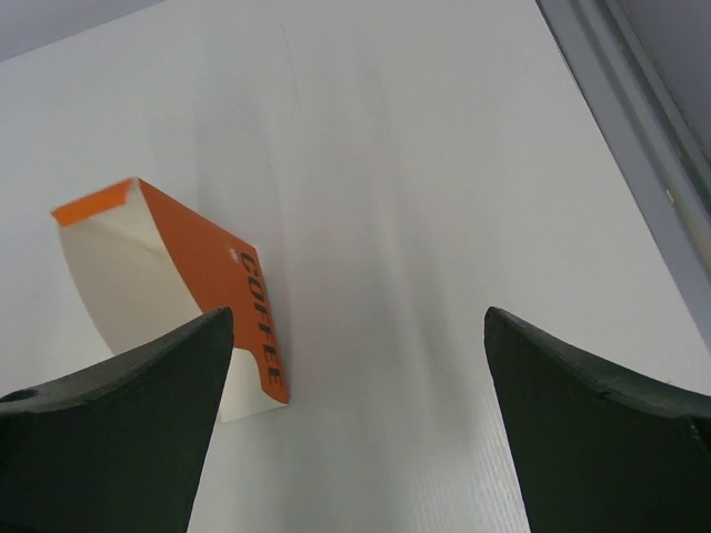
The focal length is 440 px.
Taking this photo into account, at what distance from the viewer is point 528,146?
331 millimetres

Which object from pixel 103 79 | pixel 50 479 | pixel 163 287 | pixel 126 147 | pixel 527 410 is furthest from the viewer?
pixel 103 79

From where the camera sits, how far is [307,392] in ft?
1.007

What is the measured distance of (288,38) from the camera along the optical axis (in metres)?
0.412

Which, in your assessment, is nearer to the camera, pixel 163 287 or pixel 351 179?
pixel 163 287

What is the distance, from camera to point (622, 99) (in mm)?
339

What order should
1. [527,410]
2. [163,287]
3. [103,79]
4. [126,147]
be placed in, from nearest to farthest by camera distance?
[527,410]
[163,287]
[126,147]
[103,79]

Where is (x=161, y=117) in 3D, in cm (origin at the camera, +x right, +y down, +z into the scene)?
(-19.1, -14.6, 41.4)

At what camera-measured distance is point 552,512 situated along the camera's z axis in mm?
98

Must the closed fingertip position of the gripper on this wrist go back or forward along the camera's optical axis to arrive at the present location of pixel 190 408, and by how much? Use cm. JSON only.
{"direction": "back", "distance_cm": 3.6}

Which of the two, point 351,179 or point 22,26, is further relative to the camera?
point 22,26

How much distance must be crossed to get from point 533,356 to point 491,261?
0.690 ft

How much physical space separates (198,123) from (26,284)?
0.212 metres

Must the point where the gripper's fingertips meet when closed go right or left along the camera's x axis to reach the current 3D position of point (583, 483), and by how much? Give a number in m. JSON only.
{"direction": "right", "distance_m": 0.045}

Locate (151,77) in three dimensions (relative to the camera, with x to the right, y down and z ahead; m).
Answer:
(-0.210, -0.194, 0.433)

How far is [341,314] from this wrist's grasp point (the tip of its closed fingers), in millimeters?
171

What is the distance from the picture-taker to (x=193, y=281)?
23.0 centimetres

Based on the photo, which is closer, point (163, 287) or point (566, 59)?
point (163, 287)

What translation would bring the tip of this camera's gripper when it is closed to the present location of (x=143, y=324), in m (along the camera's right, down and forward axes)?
(-0.120, 0.014, 0.092)

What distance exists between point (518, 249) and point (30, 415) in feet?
0.972

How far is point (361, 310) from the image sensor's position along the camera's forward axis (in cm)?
31.7

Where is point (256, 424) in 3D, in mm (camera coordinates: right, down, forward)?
(-74, 110, 307)

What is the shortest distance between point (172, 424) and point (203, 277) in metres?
0.151

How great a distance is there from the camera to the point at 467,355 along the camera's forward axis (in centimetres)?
29.4

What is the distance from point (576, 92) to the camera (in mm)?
337

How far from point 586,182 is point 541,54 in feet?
0.395

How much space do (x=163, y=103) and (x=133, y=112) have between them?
33 mm
